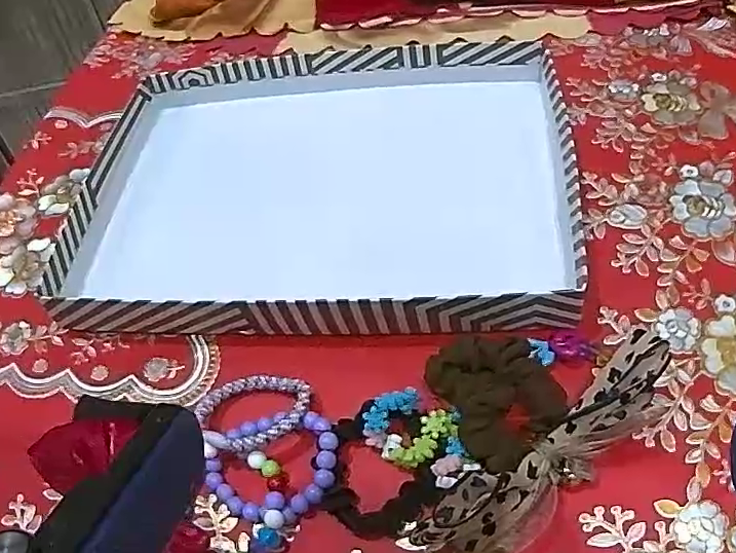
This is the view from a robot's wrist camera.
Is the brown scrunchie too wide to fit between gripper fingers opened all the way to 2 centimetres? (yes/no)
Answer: yes
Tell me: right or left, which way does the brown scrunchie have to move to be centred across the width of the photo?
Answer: left
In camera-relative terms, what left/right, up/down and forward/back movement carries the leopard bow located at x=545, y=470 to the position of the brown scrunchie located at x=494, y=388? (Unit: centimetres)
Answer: left 2.2 centimetres / up 3.4 centimetres / forward 2.1 centimetres
